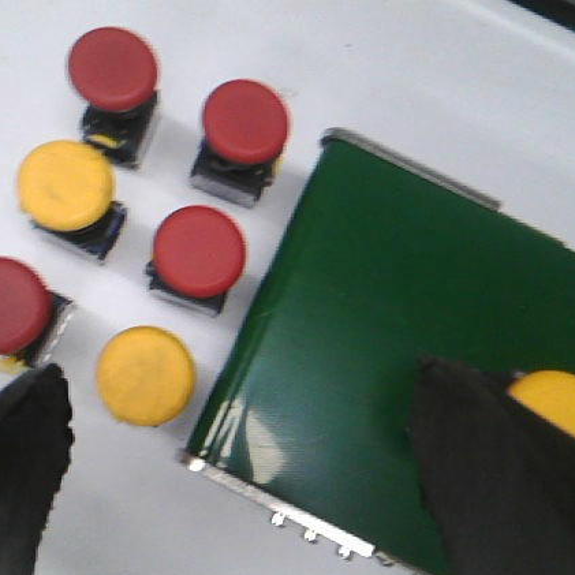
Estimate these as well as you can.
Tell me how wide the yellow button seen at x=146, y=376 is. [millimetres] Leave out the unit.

36

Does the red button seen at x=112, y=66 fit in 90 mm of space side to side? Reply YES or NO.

YES.

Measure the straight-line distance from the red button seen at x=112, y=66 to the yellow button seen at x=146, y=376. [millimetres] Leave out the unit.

128

